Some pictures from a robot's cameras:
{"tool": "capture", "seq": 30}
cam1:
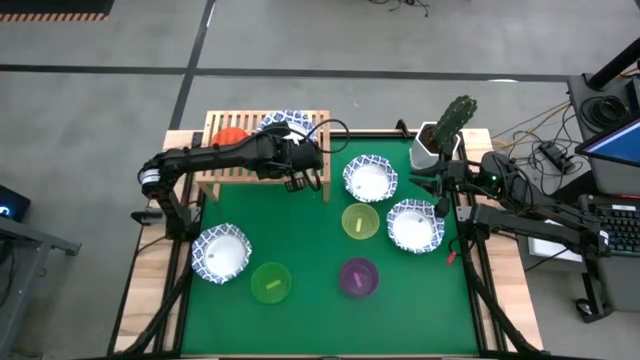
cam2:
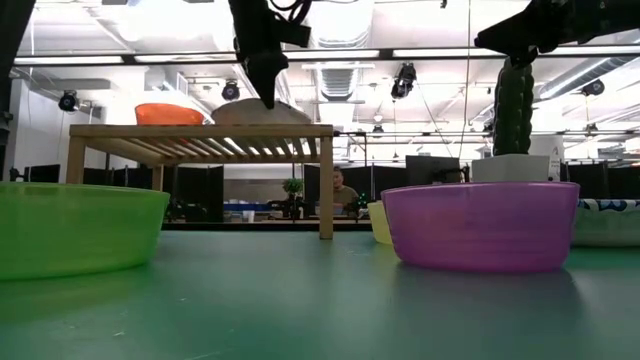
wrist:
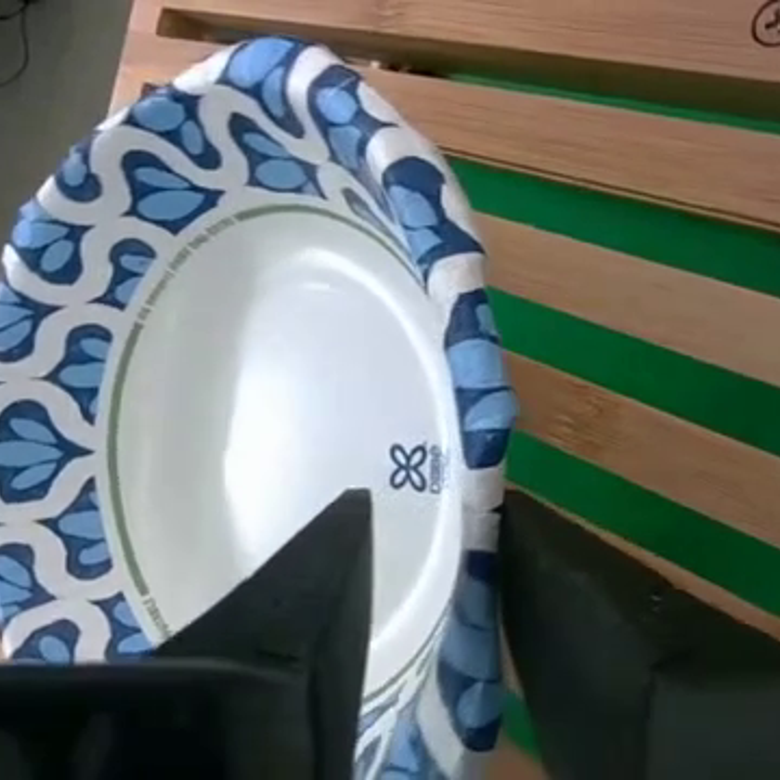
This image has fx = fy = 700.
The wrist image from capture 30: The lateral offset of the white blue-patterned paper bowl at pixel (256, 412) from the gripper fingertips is 40 mm left.
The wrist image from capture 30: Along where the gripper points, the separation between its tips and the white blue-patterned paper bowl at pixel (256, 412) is 77 mm.
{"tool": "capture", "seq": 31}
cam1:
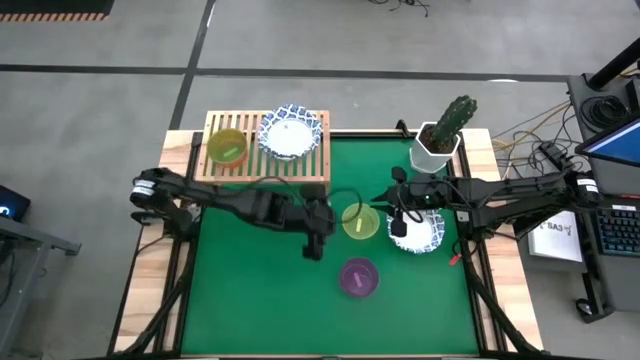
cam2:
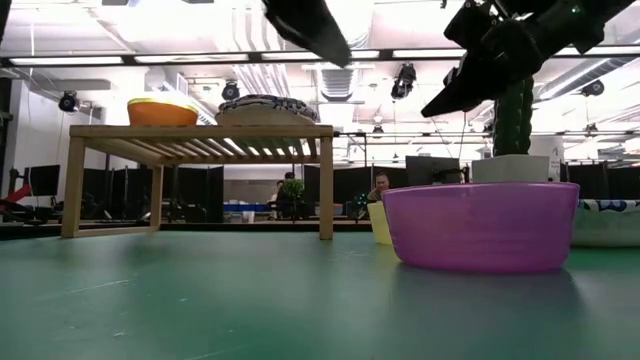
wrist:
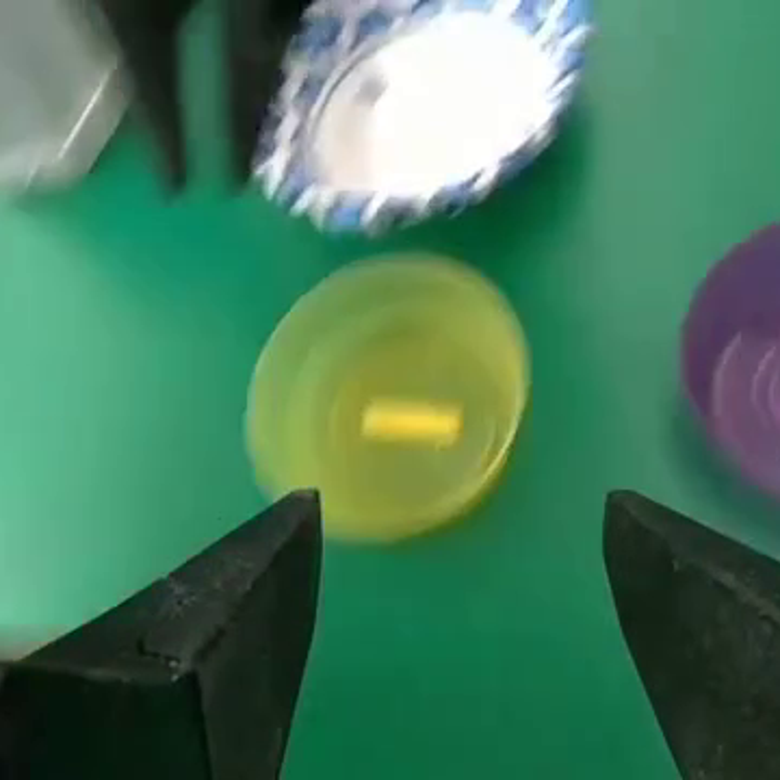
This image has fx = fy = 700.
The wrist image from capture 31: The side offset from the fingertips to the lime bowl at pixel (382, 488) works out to 19 mm left.
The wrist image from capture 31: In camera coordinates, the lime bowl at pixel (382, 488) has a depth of 306 mm.
